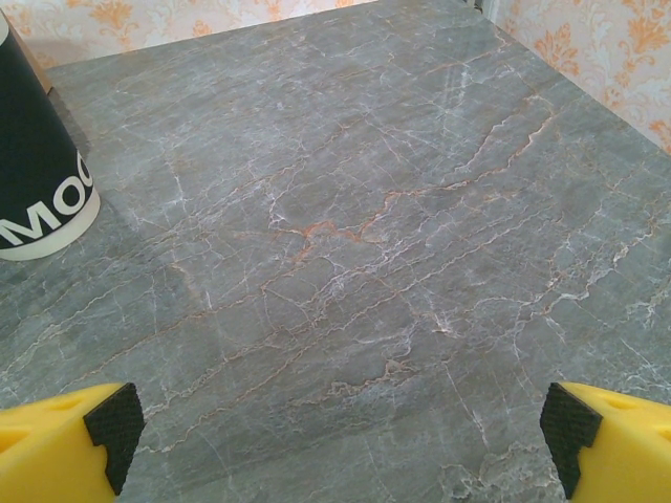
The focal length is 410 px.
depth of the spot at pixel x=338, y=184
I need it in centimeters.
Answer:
approximately 23.3 cm
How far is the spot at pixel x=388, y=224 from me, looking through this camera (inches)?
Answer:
approximately 8.4 in
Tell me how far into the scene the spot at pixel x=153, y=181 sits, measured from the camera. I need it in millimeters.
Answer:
approximately 245 mm
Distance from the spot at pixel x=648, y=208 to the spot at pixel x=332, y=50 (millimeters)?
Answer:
approximately 250 mm
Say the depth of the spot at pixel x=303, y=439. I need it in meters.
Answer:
approximately 0.150 m
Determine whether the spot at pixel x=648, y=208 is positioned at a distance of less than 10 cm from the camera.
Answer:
nope
